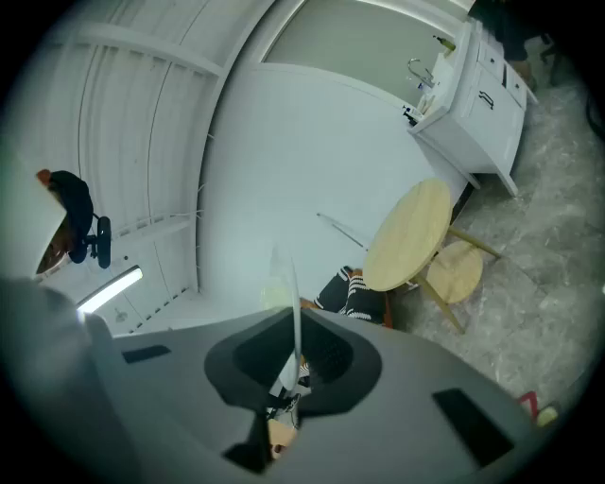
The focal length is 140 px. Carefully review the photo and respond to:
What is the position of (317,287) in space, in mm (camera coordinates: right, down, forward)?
(161, 565, 1628)

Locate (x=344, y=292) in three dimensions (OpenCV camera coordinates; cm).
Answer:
(41.5, 53.5, 137.0)

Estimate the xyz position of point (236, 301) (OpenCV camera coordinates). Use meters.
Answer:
(-1.208, 1.114, 2.347)

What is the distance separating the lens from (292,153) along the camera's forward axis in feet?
3.843

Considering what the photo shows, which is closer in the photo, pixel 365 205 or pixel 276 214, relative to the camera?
pixel 365 205

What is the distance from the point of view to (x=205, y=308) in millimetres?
2422

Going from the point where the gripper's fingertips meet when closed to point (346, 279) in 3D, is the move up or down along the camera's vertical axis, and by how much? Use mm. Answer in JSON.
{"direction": "down", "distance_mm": 339}

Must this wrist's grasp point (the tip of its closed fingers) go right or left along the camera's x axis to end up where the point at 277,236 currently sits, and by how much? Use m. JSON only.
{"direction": "left", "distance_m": 0.277}

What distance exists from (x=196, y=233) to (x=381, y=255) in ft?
8.439

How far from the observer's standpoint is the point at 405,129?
0.813 m

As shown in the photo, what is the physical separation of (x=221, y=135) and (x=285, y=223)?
4.229 feet

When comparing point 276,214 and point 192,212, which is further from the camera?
point 192,212

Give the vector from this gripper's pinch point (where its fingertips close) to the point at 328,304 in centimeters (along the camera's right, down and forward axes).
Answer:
(28.8, 67.9, 140.7)

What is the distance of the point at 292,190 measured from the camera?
1.303 meters

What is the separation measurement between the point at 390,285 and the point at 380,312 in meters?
0.616

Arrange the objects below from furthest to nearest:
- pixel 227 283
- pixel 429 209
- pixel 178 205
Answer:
pixel 227 283, pixel 178 205, pixel 429 209

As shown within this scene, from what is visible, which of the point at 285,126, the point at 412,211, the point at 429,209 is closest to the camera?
the point at 429,209

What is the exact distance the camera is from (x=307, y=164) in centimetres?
116.9

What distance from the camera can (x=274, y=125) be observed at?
3.649 ft

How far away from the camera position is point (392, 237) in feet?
2.031

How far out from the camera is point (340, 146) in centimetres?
103.3

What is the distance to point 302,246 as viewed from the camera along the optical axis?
4.874 feet

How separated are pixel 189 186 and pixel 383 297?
2.460 metres

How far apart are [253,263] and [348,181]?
1.477 metres

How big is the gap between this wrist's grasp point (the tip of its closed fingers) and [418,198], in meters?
0.707

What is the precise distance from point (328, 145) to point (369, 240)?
2.973ft

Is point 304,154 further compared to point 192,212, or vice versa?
point 192,212
